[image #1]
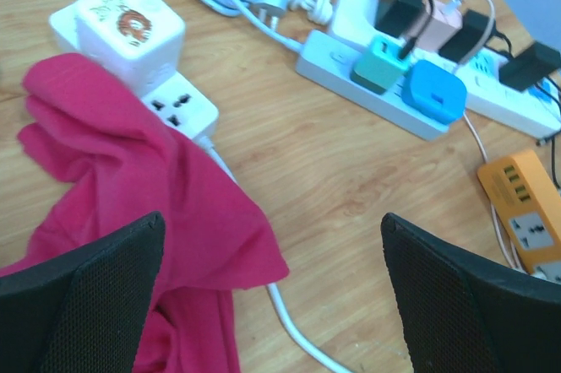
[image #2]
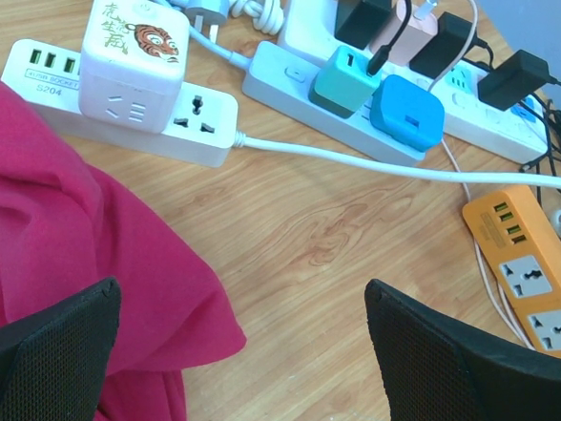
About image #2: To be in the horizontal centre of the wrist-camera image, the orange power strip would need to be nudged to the left.
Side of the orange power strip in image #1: right.
